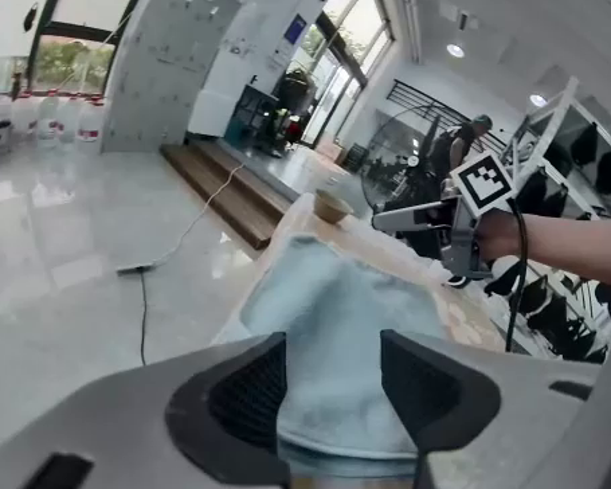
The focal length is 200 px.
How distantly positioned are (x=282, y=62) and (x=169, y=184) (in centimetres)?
275.3

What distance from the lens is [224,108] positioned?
2.22 meters

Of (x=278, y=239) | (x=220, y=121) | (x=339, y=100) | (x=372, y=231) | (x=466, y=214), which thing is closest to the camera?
(x=466, y=214)

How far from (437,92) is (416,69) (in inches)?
40.41

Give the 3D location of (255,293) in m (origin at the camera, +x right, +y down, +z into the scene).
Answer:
(-0.059, 0.058, 0.238)

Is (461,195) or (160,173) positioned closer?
(461,195)

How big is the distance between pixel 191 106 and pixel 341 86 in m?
4.33

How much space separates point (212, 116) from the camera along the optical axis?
2.19m

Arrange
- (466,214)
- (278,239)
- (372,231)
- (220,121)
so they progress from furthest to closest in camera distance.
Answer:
(220,121) → (372,231) → (278,239) → (466,214)

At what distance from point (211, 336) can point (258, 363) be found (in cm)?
96.0

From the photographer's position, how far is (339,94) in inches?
184.20

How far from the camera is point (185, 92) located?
1.76 meters

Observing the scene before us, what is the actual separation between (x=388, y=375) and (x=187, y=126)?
2.86 metres

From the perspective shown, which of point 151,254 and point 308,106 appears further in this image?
point 308,106

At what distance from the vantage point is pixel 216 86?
1954 mm

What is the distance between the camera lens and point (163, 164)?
185.3 centimetres

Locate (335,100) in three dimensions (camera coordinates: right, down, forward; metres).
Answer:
(0.706, -3.927, 4.726)

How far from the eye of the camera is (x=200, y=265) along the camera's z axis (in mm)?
1174

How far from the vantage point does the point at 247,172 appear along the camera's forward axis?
213.6cm

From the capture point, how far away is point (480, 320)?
0.46m

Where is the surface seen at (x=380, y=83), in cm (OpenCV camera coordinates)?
(211.2, -481.0, 475.6)

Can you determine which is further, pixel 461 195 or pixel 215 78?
pixel 215 78

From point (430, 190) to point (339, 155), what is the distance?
4.64 m
